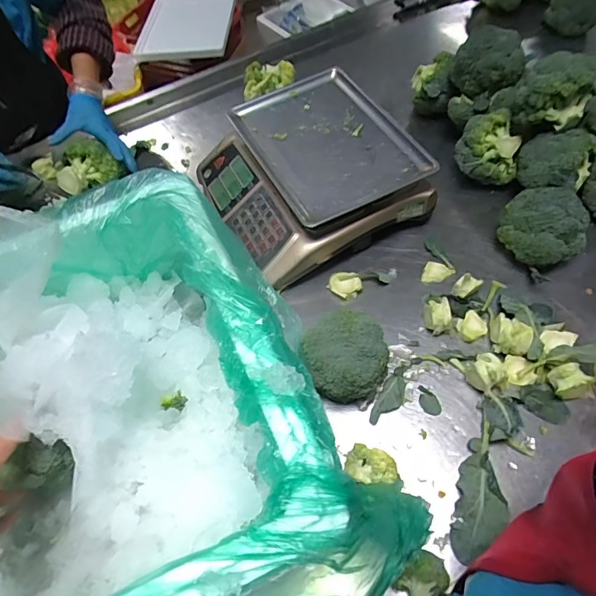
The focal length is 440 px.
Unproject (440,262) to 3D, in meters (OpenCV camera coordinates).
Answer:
(0.242, -0.060, 0.742)

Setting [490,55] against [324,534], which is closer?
[324,534]

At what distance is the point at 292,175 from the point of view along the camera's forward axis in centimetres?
72.1

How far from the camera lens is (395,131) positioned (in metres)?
0.742

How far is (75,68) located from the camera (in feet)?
2.584

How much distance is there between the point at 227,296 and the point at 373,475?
0.296 m

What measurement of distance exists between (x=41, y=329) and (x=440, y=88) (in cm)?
84.1

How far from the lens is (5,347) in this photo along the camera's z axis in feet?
1.338

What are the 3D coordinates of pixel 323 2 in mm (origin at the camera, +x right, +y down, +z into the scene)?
(113, -1297, 1909)

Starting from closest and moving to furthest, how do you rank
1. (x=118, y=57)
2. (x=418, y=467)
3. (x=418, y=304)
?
(x=418, y=467), (x=418, y=304), (x=118, y=57)

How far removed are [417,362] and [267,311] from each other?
0.335m

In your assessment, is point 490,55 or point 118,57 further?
point 118,57

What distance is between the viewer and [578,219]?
26.33 inches

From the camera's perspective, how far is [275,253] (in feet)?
2.327

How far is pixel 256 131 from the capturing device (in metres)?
0.783

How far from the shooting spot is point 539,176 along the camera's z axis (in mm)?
733

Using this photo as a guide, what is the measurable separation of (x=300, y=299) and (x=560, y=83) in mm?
531

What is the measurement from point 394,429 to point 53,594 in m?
0.426

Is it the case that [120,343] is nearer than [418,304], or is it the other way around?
[120,343]

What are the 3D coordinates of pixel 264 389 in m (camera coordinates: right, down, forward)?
(-0.027, 0.075, 0.358)

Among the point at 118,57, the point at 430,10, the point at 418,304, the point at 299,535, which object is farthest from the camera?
the point at 118,57

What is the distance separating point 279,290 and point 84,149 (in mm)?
438

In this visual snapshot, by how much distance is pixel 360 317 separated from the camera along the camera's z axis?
22.91 inches
